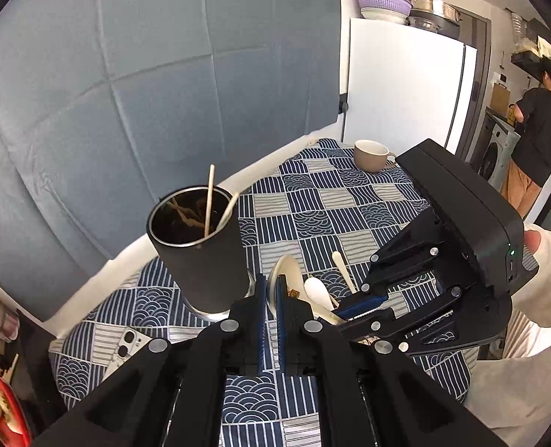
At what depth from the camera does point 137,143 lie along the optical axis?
0.320 metres

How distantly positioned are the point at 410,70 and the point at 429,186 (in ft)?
2.847

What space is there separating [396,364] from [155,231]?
0.817 ft

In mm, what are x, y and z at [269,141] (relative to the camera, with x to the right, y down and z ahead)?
(-15, -229, 609)

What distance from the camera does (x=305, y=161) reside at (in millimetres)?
621

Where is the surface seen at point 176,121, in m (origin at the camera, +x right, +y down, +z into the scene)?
(-0.181, -0.188, 0.361)

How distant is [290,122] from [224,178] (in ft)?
0.912

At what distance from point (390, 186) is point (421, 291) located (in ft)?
1.013

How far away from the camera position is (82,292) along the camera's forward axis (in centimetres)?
32.3

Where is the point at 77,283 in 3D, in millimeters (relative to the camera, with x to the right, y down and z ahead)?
(-389, 120, 314)

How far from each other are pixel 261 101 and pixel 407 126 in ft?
2.033

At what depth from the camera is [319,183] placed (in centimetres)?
54.8

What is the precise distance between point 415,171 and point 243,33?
0.479m

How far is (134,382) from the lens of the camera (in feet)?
0.153

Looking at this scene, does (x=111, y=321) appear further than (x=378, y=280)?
Yes

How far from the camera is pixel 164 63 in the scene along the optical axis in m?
0.281

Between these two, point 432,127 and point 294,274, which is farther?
point 432,127

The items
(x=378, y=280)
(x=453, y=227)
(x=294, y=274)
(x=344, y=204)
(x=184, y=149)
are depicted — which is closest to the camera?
(x=453, y=227)

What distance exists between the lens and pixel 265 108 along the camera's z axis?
1.737 feet

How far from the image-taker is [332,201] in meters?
0.498

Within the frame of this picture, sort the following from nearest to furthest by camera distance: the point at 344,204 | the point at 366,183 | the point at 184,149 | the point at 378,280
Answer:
the point at 378,280, the point at 184,149, the point at 344,204, the point at 366,183

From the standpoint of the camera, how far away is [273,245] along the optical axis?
41.0 centimetres

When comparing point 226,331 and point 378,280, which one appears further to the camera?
point 378,280
